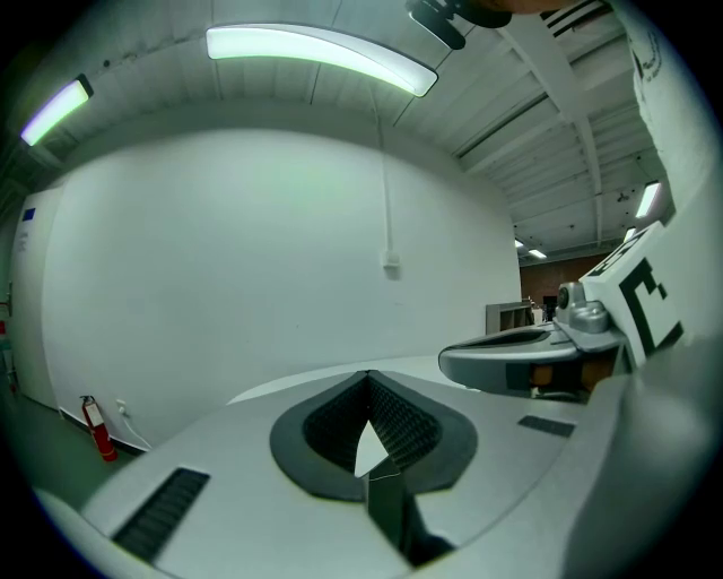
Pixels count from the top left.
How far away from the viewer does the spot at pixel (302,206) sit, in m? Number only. 0.842
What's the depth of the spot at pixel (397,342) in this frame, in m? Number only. 0.983
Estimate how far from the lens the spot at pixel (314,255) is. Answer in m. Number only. 0.850
